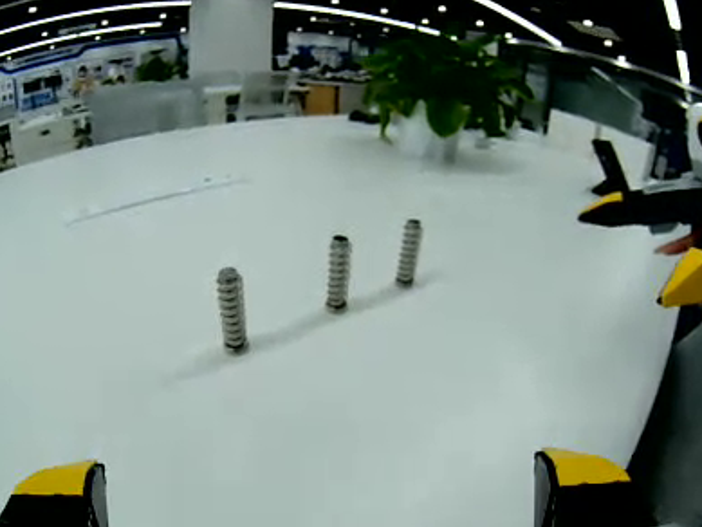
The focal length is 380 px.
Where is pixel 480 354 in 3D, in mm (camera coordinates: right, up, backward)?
(94, -64, -259)

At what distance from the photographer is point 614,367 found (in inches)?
9.86

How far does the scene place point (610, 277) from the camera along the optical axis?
15.37 inches

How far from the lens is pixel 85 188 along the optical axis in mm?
529

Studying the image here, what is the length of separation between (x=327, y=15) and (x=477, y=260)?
261.69 inches

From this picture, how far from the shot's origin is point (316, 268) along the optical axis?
1.138 ft

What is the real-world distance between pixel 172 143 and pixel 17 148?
227.1 cm

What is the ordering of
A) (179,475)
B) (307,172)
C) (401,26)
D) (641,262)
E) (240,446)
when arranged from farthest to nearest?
1. (401,26)
2. (307,172)
3. (641,262)
4. (240,446)
5. (179,475)

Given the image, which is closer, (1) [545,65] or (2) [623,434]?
(2) [623,434]

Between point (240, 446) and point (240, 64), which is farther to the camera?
point (240, 64)

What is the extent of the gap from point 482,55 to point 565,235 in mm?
437

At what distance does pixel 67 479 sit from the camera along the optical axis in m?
0.069

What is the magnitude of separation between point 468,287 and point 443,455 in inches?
7.24

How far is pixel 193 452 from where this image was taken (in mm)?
169

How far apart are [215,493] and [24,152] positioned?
293.1 cm

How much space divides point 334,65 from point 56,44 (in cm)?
518.1

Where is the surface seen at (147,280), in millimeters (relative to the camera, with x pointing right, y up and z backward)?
(-181, -14, -306)

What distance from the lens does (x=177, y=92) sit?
1.232 metres

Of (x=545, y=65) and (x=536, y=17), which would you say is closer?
(x=536, y=17)

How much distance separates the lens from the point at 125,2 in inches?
175.72

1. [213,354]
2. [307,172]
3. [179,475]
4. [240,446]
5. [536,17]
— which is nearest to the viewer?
[179,475]

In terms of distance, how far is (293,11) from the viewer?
539.2 cm

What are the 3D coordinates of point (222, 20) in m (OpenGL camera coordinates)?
(-1.794, 3.642, -4.618)
